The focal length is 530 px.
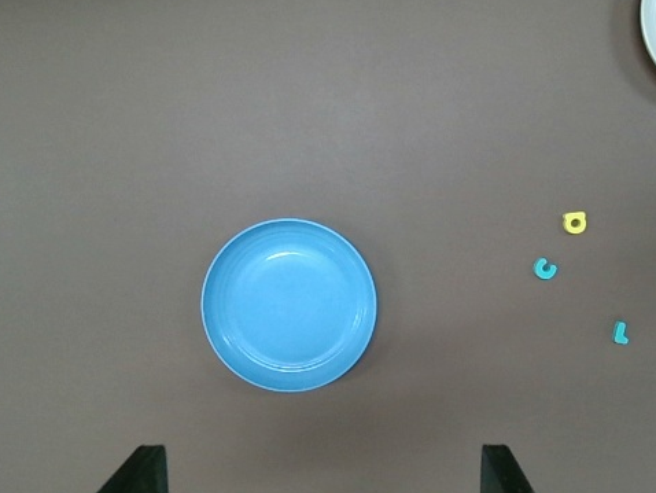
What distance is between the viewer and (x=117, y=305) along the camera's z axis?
63.5cm

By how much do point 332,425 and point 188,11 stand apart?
505mm

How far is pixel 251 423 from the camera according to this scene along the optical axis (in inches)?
25.11

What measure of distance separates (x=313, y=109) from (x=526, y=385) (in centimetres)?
41.1

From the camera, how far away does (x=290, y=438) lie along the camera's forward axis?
2.091 feet

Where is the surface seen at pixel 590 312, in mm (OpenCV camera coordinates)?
(314, 79, 614)

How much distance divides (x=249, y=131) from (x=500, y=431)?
1.522 feet

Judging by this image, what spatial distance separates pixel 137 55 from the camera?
2.015 ft

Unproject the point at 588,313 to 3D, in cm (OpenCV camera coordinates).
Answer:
(31.0, 8.0, 61.4)

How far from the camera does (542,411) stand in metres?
0.624

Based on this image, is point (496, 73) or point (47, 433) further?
point (47, 433)

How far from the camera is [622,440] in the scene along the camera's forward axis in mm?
622

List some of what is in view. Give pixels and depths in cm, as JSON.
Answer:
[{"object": "blue plate", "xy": [288, 305], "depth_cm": 62.2}]

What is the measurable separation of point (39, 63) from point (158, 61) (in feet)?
0.442

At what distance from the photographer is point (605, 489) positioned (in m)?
0.627

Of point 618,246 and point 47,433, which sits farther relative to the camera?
point 47,433

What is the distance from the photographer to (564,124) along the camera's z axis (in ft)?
1.971
